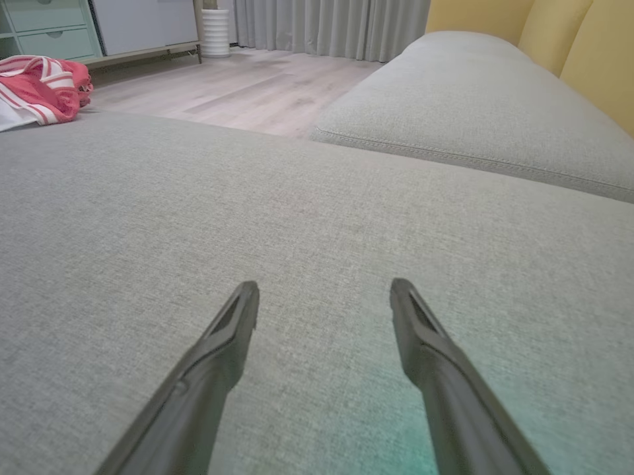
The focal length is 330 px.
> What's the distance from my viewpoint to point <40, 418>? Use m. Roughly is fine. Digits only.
0.10
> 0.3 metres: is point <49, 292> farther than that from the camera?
No
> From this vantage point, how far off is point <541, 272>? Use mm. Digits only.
170
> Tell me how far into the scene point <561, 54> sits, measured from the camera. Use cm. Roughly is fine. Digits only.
123
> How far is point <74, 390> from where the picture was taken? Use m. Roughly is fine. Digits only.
0.11
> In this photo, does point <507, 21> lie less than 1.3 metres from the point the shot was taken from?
No
